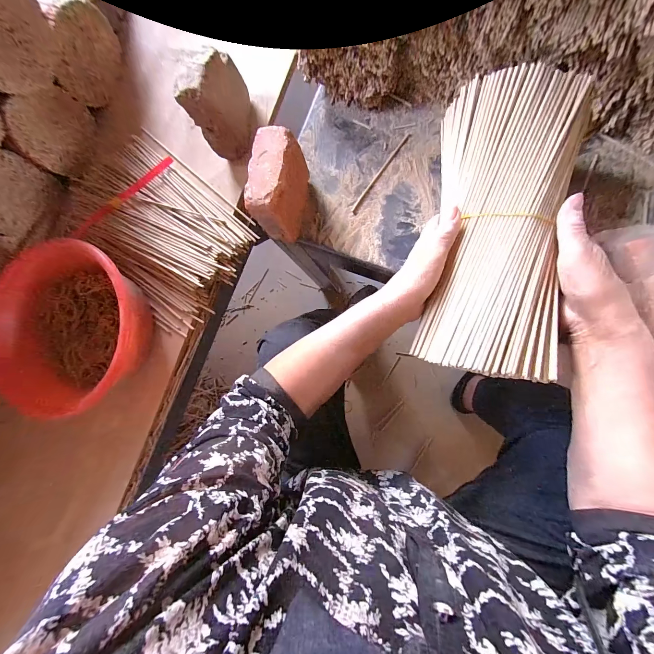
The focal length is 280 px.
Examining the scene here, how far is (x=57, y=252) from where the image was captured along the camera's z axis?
0.463m

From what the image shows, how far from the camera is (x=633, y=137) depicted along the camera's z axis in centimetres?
39.8

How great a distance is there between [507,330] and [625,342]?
9.8cm

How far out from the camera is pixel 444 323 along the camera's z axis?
0.318 meters

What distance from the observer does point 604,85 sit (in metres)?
0.363

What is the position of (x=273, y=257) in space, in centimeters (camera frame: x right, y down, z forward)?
(-17.3, -22.6, 92.6)

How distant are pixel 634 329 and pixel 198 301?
21.11 inches

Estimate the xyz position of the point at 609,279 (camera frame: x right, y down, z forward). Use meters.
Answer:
(0.260, -0.044, 0.262)

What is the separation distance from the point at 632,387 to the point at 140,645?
0.402m

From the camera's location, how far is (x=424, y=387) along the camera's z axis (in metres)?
0.834

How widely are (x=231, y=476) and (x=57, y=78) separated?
683 millimetres

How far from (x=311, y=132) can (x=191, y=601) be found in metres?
0.592

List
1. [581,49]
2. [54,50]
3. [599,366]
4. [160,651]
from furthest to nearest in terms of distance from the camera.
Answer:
[54,50]
[581,49]
[599,366]
[160,651]

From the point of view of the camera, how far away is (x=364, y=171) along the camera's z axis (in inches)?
18.46

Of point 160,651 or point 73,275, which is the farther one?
point 73,275

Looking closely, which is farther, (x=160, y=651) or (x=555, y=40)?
(x=555, y=40)

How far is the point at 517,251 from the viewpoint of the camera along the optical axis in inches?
11.44

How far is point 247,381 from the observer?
34.5 centimetres

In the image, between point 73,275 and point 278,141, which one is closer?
point 278,141

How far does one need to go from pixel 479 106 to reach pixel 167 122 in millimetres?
528

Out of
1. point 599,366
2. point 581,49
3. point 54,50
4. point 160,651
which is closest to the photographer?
point 160,651

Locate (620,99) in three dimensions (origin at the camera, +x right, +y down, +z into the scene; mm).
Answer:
(379, -295, 368)

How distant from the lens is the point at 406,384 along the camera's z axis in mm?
852
